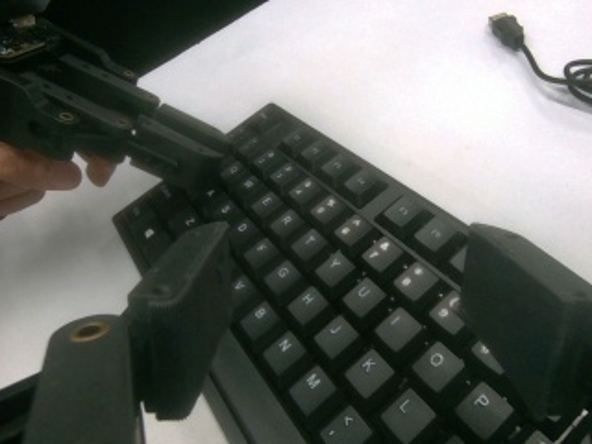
Prompt: How far into the scene is the USB plug seen at (505, 28), counting from the camera?
A. 0.50 meters B. 0.15 meters C. 0.27 meters
Response: C

Prompt: Depth estimate for the spot at pixel (259, 367), please.
A. 0.16 meters B. 0.09 meters C. 0.05 meters
Response: A

Prompt: Tell me how far into the scene the spot at pixel (581, 93) sits, measured from the camera.
A. 0.12 meters B. 0.06 meters C. 0.22 meters
Response: C

Prompt: I'm trying to figure out if the spot at pixel (498, 174) or the spot at pixel (171, 376) is closer to the camera. Which?
A. the spot at pixel (171, 376) B. the spot at pixel (498, 174)
Response: A

